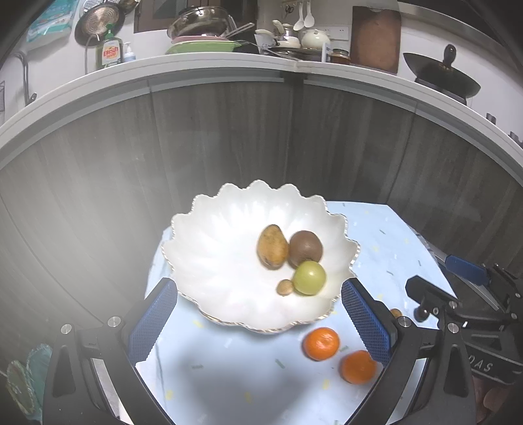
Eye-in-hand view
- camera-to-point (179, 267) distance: 257 mm
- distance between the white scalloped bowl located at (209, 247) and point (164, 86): 337 mm
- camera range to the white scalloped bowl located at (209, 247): 332 mm
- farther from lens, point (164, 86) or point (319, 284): point (164, 86)
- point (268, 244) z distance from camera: 304 mm
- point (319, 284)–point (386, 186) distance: 397 mm
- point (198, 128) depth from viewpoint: 419 mm
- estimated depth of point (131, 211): 401 mm
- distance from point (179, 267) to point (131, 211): 250 mm
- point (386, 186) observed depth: 472 mm
